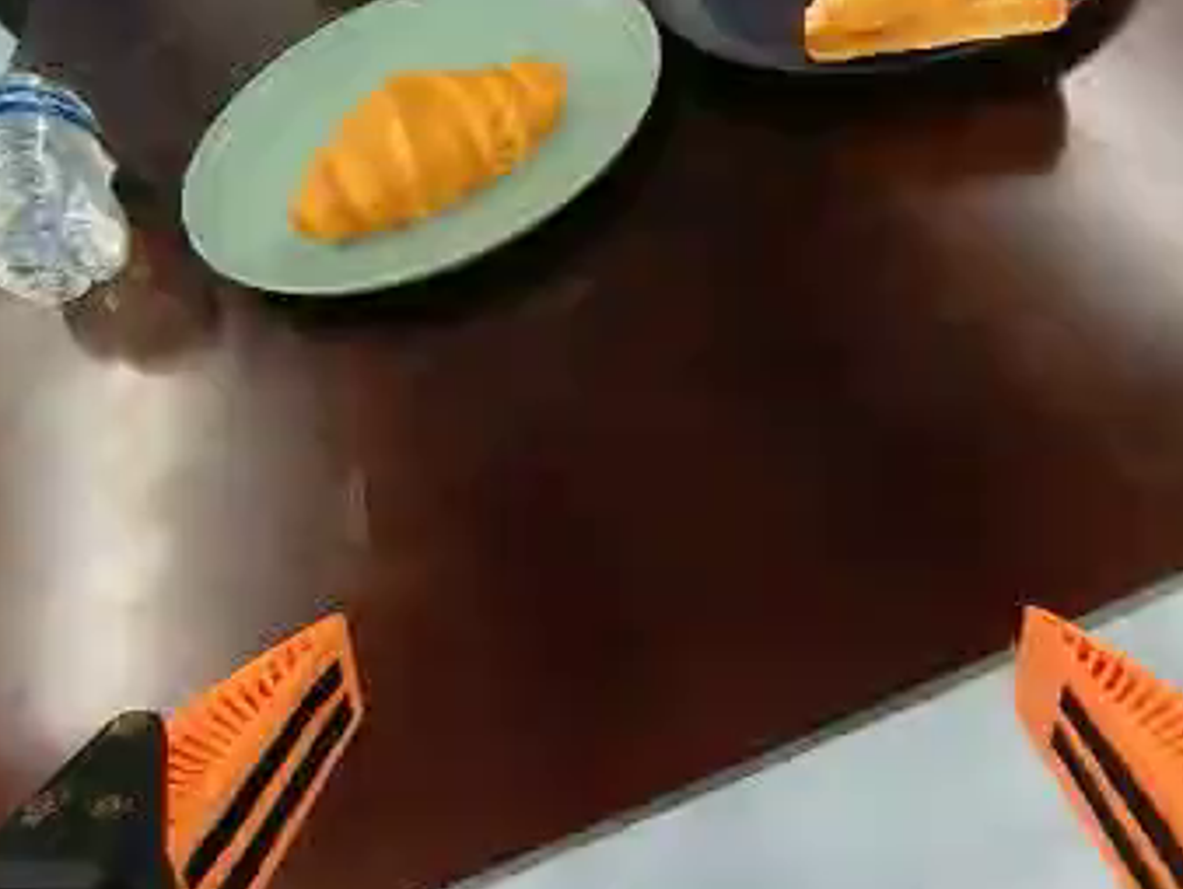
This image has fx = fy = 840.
For a person standing opposite the camera and facing it, which side of the bottle @ (47,232) is the croissant @ (421,138) on from their point of view, left or right?
left

To move the view from the croissant @ (421,138) over to the bottle @ (47,232), should the camera pan left or right?
left

